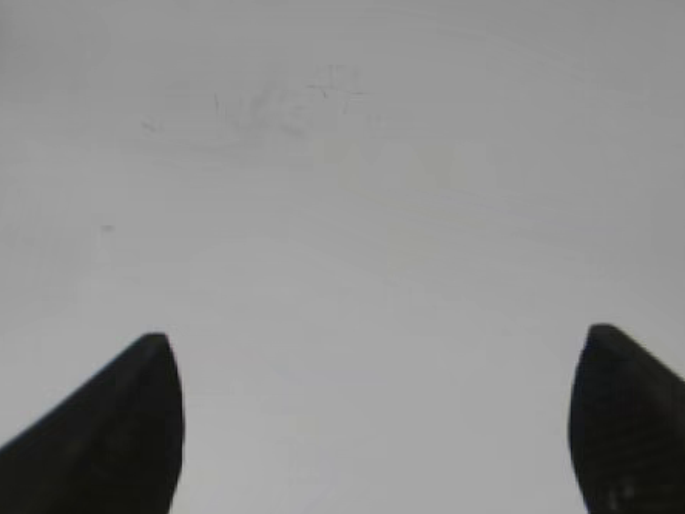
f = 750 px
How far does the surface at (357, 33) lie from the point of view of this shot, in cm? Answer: 50.5 cm
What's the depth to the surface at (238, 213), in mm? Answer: 413 mm
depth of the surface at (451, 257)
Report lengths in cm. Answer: 39.9 cm
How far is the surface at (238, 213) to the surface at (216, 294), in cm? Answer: 5.1 cm
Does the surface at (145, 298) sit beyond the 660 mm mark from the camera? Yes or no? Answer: No
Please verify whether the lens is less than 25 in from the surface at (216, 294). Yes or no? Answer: Yes
